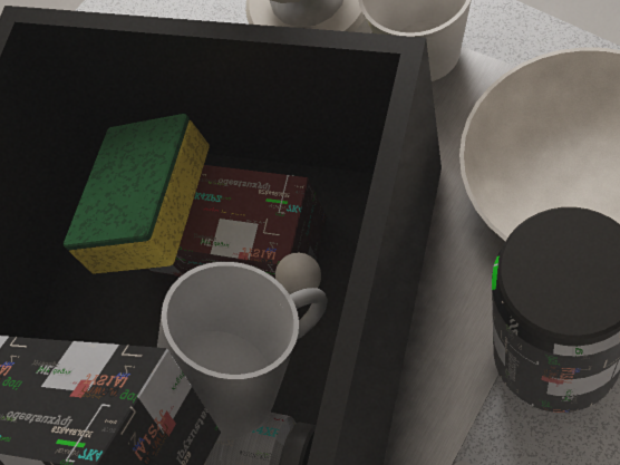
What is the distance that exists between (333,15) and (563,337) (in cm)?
37.1

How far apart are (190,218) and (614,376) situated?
0.991 feet

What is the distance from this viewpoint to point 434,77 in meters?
0.756

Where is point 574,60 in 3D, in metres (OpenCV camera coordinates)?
(0.199, -0.129, 0.705)

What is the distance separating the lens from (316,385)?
67.1 centimetres

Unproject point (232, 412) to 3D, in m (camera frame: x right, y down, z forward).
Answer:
(-0.047, 0.108, 0.564)

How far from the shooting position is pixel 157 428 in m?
0.477

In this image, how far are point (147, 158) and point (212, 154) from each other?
0.150m

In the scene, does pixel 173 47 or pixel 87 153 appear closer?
pixel 173 47

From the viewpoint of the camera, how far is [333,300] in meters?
0.695

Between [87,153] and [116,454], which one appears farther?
[87,153]

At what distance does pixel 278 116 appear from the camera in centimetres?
68.4

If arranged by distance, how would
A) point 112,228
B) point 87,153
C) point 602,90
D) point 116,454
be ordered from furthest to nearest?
point 87,153
point 602,90
point 112,228
point 116,454

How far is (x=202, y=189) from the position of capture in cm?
66.5

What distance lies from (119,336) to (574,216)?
36.1cm

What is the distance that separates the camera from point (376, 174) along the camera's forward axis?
1.781 ft

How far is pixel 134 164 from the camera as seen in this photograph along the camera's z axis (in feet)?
2.048
